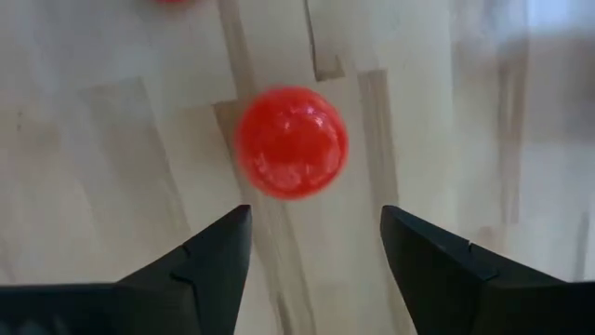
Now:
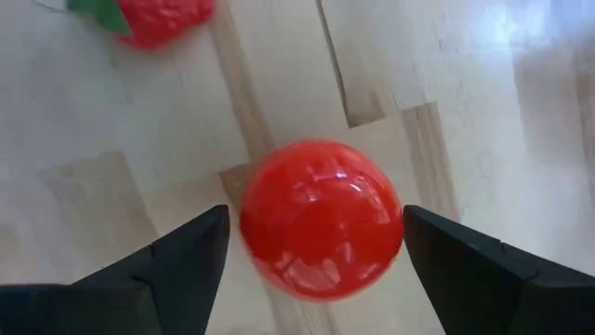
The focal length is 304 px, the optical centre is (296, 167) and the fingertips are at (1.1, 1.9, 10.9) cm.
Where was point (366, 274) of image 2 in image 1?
[317, 181]
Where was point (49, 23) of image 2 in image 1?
out of view
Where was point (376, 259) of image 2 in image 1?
[322, 172]
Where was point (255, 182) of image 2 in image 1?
[243, 116]
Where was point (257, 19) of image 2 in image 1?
out of view
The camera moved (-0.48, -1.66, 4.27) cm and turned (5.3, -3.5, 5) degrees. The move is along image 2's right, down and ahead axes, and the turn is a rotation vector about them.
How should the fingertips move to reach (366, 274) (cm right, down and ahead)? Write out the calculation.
Match in image 1: (317, 181)
Lens distortion: small
Corrected for the turn = (317, 181) rotated by (-5.3, 3.5, -5) degrees = (338, 207)
Shift in y = 207 - 274 = -67 px
Pixels from centre = 207 - 167 = 40 px
Depth = (focal length * move down - pixels from centre * move ahead) / shift = (304 * (-1.66) - 40 * 4.27) / (-67) = (-504.64 - 170.8) / (-67) = -675.44 / (-67) = 10.1 cm
Right of the camera = (x - centre x) * depth / focal length = (366 - 296) * 10.1 / 304 = 2.3 cm
Down from the camera = (y - centre y) * depth / focal length = (274 - 167) * 10.1 / 304 = 3.6 cm
From the fingertips = (right, down, depth) - fingertips = (2.3, 3.6, 10.1) - (1.1, 1.9, 10.9) = (1.2, 1.7, -0.8) cm
Would the fingertips close on that exact spot? maybe
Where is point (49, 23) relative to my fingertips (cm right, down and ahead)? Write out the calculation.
Match in image 1: out of view, so can't triangulate
Depth by eye ≈ 10.2 cm
Right of the camera = (x - centre x) * depth / focal length = (49 - 296) * 10.2 / 304 = -8.3 cm
Down from the camera = (y - centre y) * depth / focal length = (23 - 167) * 10.2 / 304 = -4.8 cm
From the fingertips = (right, down, depth) - fingertips = (-8.3, -4.8, 10.2) - (1.1, 1.9, 10.9) = (-9.4, -6.7, -0.7) cm
Would the fingertips close on that exact spot? no
